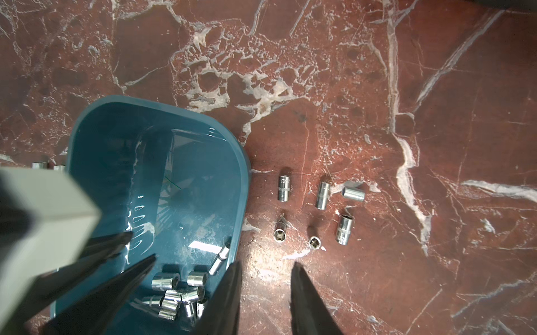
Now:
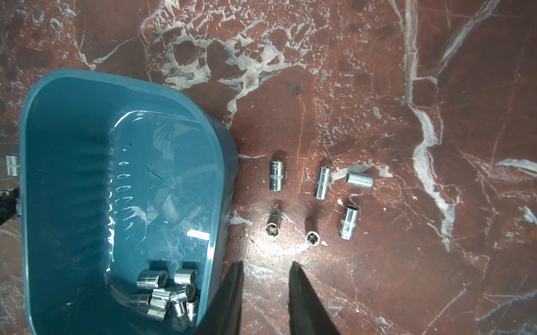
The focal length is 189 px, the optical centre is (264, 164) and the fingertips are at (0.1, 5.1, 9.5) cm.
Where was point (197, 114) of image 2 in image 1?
[228, 137]
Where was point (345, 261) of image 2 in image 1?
[341, 264]
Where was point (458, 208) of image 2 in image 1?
[433, 219]
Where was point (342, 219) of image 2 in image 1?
[339, 227]
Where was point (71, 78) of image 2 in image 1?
[120, 103]
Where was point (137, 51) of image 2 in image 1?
[165, 78]
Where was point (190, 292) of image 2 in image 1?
[200, 294]
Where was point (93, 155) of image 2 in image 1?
[121, 166]
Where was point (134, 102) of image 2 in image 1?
[162, 122]
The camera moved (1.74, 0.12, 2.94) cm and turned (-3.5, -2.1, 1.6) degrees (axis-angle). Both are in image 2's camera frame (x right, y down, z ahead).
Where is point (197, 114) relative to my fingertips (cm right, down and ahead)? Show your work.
In image 1: (228, 137)
Lens distortion: small
With the camera's turn undone = (228, 137) rotated by (3.5, 2.1, -1.6) degrees = (234, 126)
Parallax in x = 234 - 197 = 37 px
Pixels from centre = 234 - 264 = -30 px
Depth = (focal length × move right - pixels from centre × move ahead) / parallax = (189 × 1.74 - (-30) × 2.94) / 37 = (328.86 - (-88.2)) / 37 = 417.06 / 37 = 11.3 cm
Right of the camera ≈ -4.0 cm
Down from the camera ≈ -2.8 cm
From the fingertips = (right, down, depth) - fingertips = (-4.0, -2.8, 11.3) - (0.1, 5.1, 9.5) = (-4.1, -7.9, 1.8) cm
If I closed now, would that point be between the fingertips? no
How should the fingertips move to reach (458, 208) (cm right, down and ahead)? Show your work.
In image 1: (433, 219)
Lens distortion: small
With the camera's turn undone = (433, 219) rotated by (3.5, 2.1, -1.6) degrees = (445, 203)
Parallax in x = 445 - 458 = -13 px
Pixels from centre = 445 - 264 = 181 px
Depth = (focal length × move right - pixels from centre × move ahead) / parallax = (189 × 1.74 - 181 × 2.94) / (-13) = (328.86 - 532.14) / (-13) = -203.28 / (-13) = 15.6 cm
Right of the camera ≈ 16.1 cm
Down from the camera ≈ 3.4 cm
From the fingertips = (right, down, depth) - fingertips = (16.1, 3.4, 15.6) - (0.1, 5.1, 9.5) = (16.0, -1.7, 6.1) cm
If I closed now, would that point be between the fingertips? no
